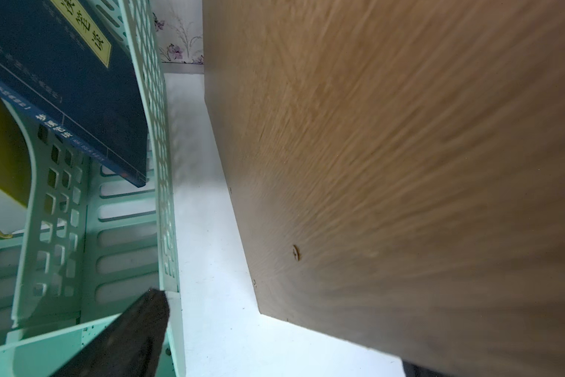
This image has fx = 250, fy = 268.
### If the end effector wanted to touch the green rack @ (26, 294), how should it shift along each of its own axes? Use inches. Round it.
The gripper should go 6 inches to the left, 2 inches down and 2 inches forward.

